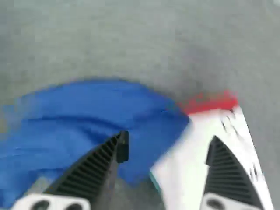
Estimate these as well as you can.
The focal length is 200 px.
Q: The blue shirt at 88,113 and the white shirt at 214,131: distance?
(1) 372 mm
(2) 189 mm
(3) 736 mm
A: 2
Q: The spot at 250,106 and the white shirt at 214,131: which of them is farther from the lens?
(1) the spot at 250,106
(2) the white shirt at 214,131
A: 1
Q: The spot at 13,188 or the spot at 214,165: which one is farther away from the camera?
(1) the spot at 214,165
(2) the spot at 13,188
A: 2
